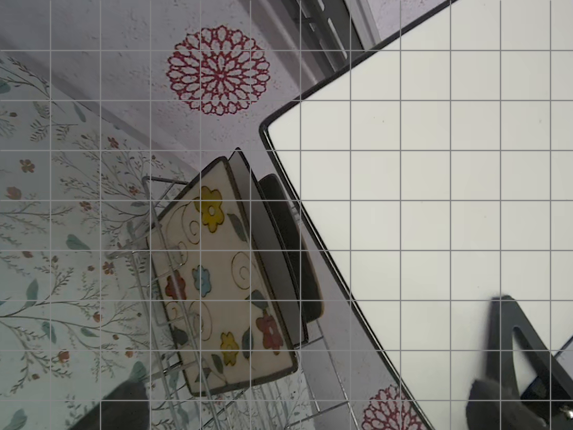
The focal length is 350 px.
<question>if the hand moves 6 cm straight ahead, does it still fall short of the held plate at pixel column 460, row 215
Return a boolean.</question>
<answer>true</answer>
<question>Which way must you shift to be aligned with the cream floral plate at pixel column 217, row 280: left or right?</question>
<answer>left</answer>
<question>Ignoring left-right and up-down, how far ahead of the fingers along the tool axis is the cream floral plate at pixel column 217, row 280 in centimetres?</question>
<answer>25.7 cm</answer>
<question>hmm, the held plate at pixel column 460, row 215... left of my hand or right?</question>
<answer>right</answer>
